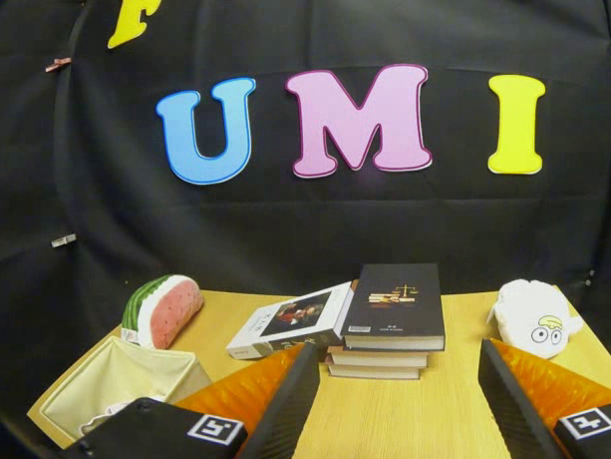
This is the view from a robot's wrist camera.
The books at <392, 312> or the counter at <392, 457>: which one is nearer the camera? The counter, I think.
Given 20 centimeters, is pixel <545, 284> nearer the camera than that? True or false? False
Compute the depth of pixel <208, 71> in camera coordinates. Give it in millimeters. I'd say 797 millimeters.
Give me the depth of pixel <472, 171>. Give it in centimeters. Maybe 75.5 centimeters.
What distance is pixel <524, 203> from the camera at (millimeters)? Pixel <524, 203> sits about 753 millimeters away.
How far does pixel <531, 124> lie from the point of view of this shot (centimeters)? 67.7 centimeters from the camera.
